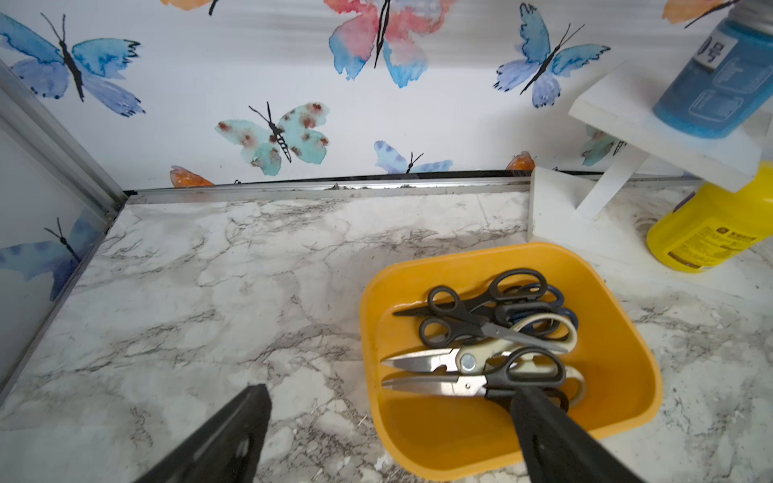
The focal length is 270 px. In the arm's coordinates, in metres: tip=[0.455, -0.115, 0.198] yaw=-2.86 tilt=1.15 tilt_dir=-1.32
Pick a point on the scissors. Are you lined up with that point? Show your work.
Scissors: pixel (460, 323)
Going straight down, the gripper lands at: (380, 439)
Gap right in the image ≈ 0.084 m
Gap up in the image ≈ 0.100 m
Image right, in the arm's axes = (cos(yaw), sin(yaw)) = (cos(-2.86), sin(-2.86)) = (-0.961, -0.278)
Image up, in the arm's axes = (-sin(yaw), cos(yaw)) = (0.278, -0.961)
Move = gap right * image right + gap up * image up = 0.084 * (-0.961, -0.278) + 0.100 * (0.278, -0.961) = (-0.053, -0.119) m
Goal = tip + move = (0.455, -0.115) + (-0.053, -0.119) = (0.402, -0.234) m
Distance to move = sqrt((-0.053)^2 + (-0.119)^2) = 0.130 m
Lined up (within 0.02 m)? 0.130 >= 0.02, so no
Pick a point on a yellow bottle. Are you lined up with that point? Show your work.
Yellow bottle: pixel (699, 228)
Going straight down, the gripper lands at: (380, 439)
Gap right in the image ≈ 0.356 m
Gap up in the image ≈ 0.183 m
Image right, in the arm's axes = (cos(yaw), sin(yaw)) = (cos(-2.86), sin(-2.86)) = (-0.961, -0.278)
Image up, in the arm's axes = (-sin(yaw), cos(yaw)) = (0.278, -0.961)
Move = gap right * image right + gap up * image up = 0.356 * (-0.961, -0.278) + 0.183 * (0.278, -0.961) = (-0.291, -0.275) m
Goal = tip + move = (0.455, -0.115) + (-0.291, -0.275) = (0.164, -0.390) m
Distance to move = sqrt((-0.291)^2 + (-0.275)^2) = 0.400 m
Lined up (within 0.02 m)? 0.400 >= 0.02, so no
